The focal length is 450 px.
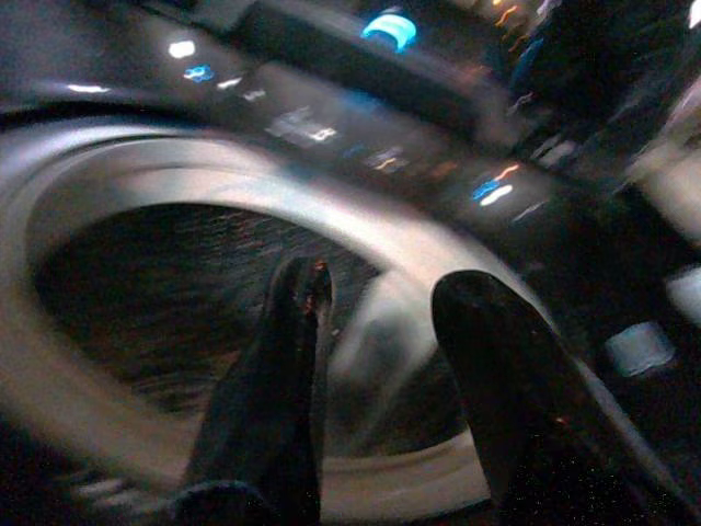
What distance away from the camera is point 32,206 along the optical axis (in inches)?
12.30

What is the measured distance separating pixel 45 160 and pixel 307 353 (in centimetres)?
35.5

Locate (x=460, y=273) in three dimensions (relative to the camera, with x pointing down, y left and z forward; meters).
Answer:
(0.003, -0.024, 0.098)

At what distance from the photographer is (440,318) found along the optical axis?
9.1cm

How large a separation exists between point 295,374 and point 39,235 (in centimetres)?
33.2

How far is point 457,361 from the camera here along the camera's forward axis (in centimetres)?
8.8

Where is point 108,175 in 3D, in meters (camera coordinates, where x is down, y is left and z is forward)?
(-0.068, 0.202, 0.368)

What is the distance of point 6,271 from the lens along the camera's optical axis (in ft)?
1.033

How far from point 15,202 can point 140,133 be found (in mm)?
119

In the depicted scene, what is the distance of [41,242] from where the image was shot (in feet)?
1.047

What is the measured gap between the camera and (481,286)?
0.084m

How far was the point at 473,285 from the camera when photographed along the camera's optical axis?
8.5cm

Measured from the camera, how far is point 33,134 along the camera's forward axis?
327 millimetres

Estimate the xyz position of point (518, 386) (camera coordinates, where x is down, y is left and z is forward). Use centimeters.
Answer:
(2.2, -2.9, 7.6)

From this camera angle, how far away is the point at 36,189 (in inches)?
12.60

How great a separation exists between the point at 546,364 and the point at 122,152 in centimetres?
39.7
